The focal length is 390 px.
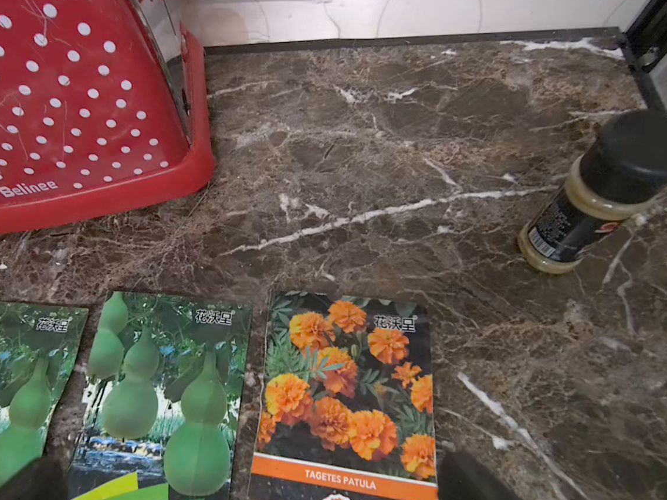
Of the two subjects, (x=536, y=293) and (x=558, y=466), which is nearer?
(x=558, y=466)

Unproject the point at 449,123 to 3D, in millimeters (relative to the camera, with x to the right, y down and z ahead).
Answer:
(96, -104, 376)

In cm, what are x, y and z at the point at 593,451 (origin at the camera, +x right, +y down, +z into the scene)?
(14.7, 11.1, 26.9)

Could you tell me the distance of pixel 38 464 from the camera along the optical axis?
7.5 cm

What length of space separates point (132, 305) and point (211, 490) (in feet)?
0.434

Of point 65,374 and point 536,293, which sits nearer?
point 65,374

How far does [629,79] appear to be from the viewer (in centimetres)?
40.8

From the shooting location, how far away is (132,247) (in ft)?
0.986

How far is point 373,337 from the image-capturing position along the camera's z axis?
28.2 centimetres

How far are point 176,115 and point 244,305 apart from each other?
0.137m

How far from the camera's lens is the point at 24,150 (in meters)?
0.229

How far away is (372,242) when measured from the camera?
320 mm

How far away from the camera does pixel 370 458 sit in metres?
0.251

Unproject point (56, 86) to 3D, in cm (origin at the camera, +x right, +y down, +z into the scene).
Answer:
(-16.3, -9.1, 20.4)

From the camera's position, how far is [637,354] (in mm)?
298

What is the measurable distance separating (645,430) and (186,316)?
0.958 ft

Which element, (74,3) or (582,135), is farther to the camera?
(582,135)

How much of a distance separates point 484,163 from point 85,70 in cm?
30.6

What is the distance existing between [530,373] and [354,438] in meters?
0.120

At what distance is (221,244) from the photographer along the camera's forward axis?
30.9cm

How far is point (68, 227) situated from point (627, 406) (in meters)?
0.417

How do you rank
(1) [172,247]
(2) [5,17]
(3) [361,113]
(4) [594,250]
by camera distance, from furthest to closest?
(3) [361,113] > (4) [594,250] > (1) [172,247] > (2) [5,17]

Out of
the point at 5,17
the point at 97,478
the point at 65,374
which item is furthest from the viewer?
the point at 65,374
